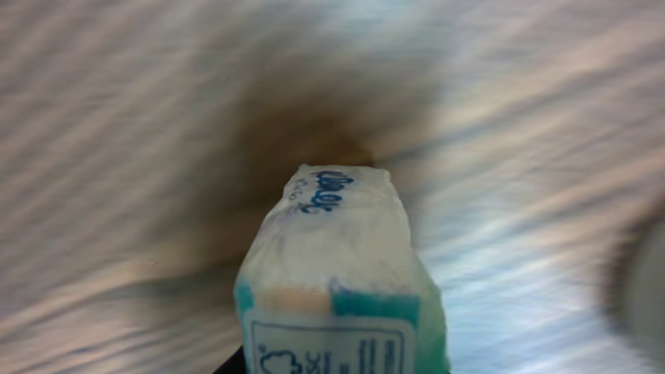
* **measured depth of pixel (92, 70):** 8.1 cm
* **pixel (548, 179) depth value:** 8.7 cm
* **depth to pixel (326, 151):** 8.6 cm
